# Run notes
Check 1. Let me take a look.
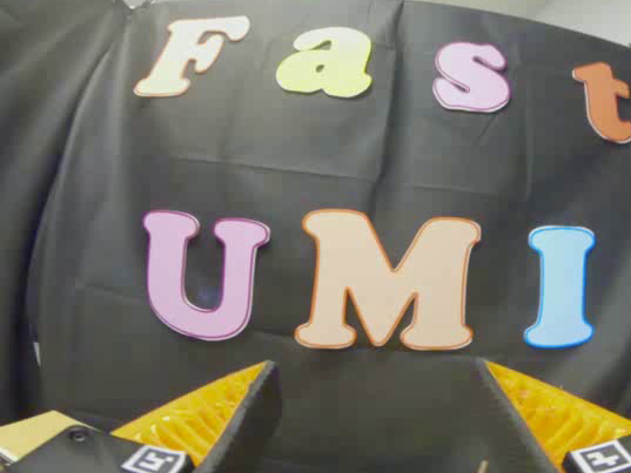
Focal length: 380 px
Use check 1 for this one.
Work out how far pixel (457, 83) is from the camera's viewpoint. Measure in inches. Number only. 29.2
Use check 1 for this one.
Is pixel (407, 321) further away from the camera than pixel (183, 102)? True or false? false
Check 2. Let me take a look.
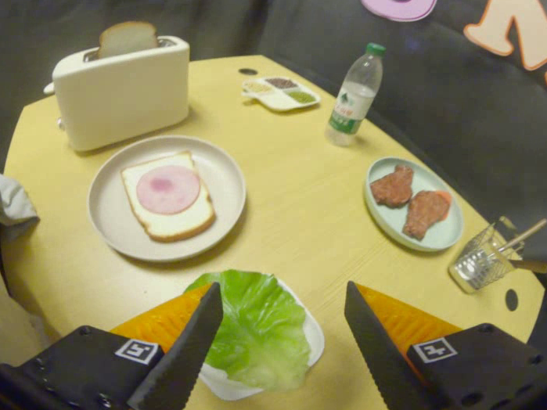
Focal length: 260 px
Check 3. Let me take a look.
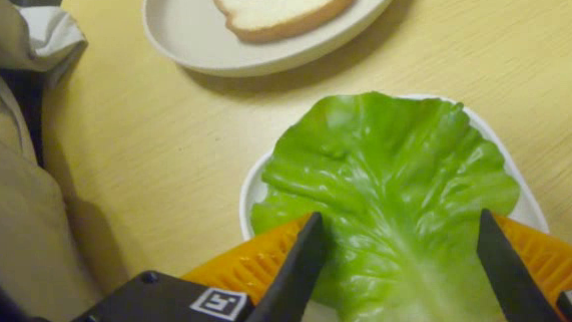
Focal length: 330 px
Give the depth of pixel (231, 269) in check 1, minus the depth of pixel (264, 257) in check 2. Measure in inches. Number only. 18.4
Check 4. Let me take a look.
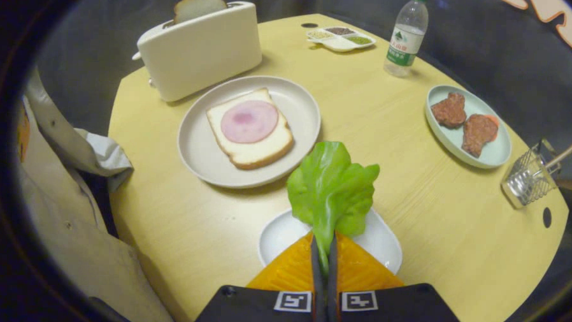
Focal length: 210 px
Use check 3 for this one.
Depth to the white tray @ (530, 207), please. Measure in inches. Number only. 5.2
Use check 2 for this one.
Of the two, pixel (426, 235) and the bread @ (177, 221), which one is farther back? pixel (426, 235)
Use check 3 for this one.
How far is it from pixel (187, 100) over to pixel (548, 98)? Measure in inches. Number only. 9.2
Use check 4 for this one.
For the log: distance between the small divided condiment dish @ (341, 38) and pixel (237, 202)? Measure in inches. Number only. 19.3
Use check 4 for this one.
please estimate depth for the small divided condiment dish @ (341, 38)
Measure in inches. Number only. 17.0
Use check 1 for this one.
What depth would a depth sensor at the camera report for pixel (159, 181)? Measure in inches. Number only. 32.0
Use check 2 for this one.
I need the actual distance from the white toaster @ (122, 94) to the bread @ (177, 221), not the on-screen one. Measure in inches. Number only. 9.0
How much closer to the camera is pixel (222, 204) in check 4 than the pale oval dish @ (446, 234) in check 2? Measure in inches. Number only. 4.1
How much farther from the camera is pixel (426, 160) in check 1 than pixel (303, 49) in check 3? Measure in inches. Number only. 22.2
